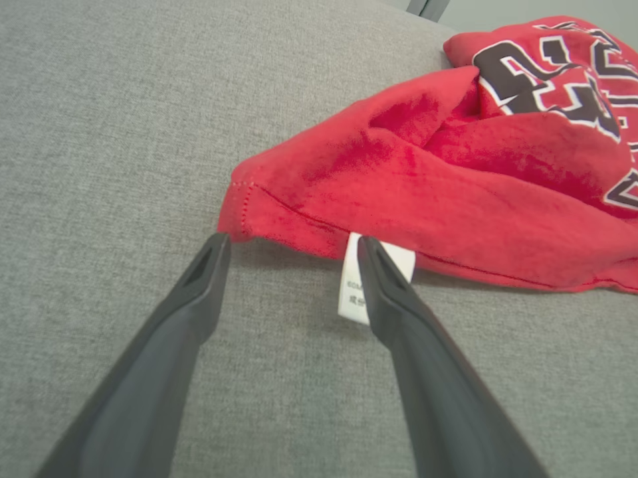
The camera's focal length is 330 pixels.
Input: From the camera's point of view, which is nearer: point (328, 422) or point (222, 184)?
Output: point (328, 422)
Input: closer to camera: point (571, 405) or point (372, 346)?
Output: point (372, 346)
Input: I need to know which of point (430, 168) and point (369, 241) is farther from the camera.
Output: point (430, 168)
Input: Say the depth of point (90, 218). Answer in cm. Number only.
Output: 11.1
